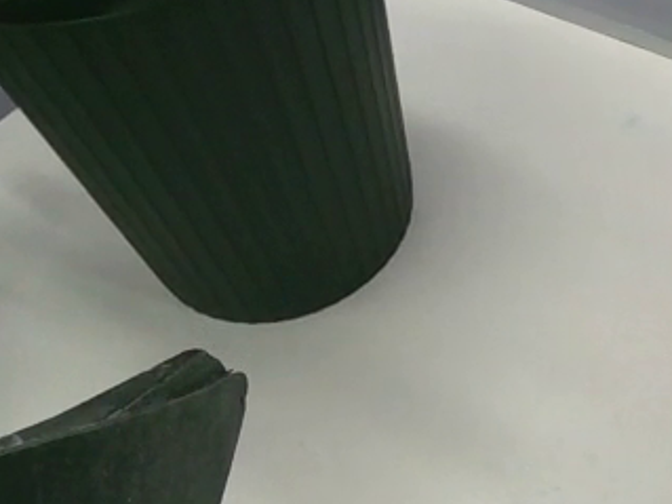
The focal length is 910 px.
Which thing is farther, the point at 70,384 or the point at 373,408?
the point at 70,384

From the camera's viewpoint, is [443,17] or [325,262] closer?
[325,262]

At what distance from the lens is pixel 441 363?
546mm

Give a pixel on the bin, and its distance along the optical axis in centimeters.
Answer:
[236,114], 46.0 centimeters

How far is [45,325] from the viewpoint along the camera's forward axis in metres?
0.642

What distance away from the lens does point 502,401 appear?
20.48 inches

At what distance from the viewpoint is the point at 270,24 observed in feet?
1.411

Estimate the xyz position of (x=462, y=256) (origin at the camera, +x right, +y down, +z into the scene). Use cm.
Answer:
(8.4, 0.3, 59.2)

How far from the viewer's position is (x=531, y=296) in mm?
560

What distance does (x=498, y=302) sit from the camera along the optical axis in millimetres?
563

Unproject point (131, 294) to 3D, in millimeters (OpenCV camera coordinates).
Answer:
(-131, 28, 642)

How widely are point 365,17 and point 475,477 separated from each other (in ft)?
0.835

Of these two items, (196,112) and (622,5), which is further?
(622,5)

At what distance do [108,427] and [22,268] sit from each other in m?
0.598

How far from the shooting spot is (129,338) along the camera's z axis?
0.617 m

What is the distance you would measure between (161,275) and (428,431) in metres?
0.201

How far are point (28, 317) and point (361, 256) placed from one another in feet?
0.756

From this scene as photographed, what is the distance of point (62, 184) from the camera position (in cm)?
72.4
